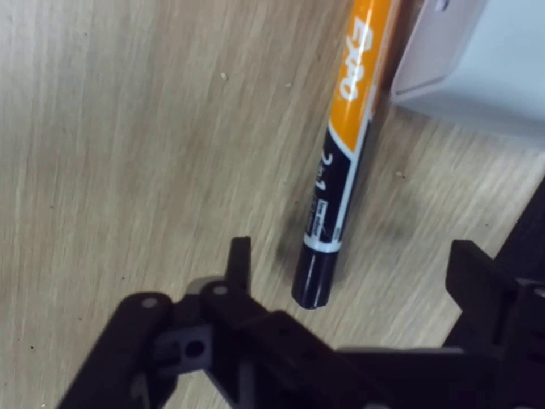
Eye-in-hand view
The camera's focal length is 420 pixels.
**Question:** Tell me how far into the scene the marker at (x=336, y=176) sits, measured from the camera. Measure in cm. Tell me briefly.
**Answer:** Roughly 15.1 cm.

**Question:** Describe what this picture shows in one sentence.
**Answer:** An orange and black Expo marker lies on a wood-grain surface between the black jaws of a gripper, with part of a pale plastic object at the upper right.

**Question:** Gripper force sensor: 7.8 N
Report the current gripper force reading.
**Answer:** 7.8 N

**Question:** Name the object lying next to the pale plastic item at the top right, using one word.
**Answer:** Marker

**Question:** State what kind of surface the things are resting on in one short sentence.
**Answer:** They are on a light brown wood-grain surface.

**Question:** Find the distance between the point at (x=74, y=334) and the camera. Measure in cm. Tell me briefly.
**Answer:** Depth: 21.3 cm.

